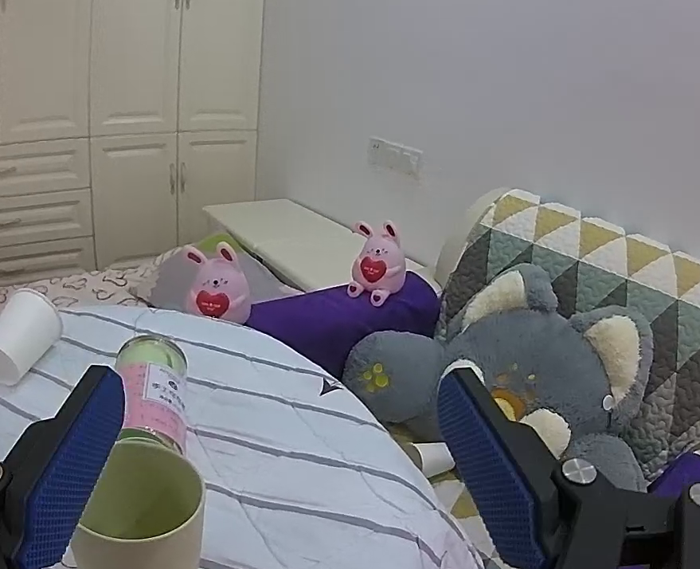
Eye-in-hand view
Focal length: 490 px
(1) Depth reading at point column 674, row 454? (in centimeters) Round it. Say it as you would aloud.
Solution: Sixty-six centimetres
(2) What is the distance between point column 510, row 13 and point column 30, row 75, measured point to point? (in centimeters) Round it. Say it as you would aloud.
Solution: One hundred seventy-three centimetres
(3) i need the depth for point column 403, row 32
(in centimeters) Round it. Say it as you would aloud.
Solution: One hundred thirty-seven centimetres
